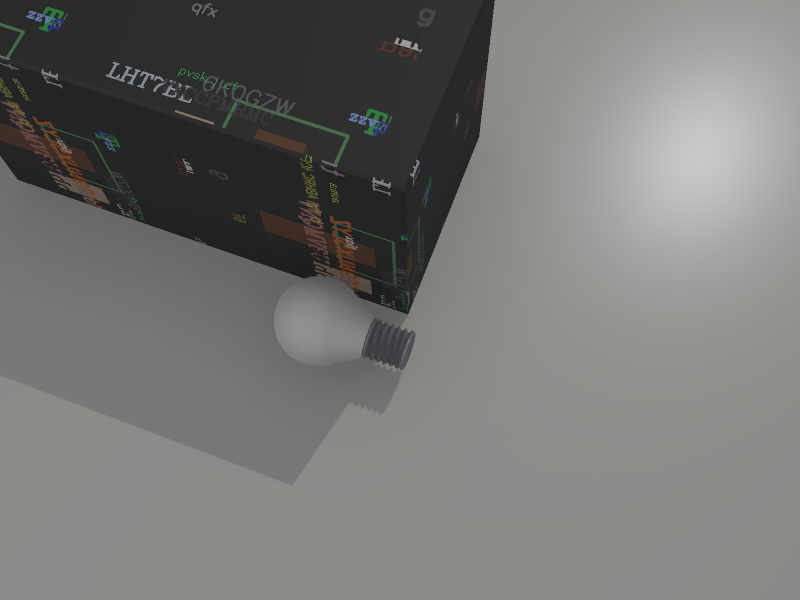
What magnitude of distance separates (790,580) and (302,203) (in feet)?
0.538

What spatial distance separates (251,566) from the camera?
0.276 meters

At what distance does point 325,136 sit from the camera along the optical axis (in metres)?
0.237

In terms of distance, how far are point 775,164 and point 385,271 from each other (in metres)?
0.134

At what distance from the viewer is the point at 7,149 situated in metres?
0.301

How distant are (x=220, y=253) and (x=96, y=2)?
3.40 inches

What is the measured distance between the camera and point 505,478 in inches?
11.21

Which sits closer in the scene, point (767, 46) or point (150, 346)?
point (150, 346)

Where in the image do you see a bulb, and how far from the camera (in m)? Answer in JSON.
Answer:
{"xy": [335, 326], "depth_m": 0.278}

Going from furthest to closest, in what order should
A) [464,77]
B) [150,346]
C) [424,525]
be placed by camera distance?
1. [150,346]
2. [424,525]
3. [464,77]

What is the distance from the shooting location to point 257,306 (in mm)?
305

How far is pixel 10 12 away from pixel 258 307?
0.346 feet

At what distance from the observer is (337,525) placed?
0.280m

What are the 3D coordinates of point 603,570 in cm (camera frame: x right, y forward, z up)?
(5.5, 27.5, -7.3)

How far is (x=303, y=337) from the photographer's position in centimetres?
27.8

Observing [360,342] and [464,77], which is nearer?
[464,77]

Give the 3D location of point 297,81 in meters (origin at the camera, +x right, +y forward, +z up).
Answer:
(-0.024, 0.243, 0.052)

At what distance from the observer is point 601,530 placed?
27.9cm
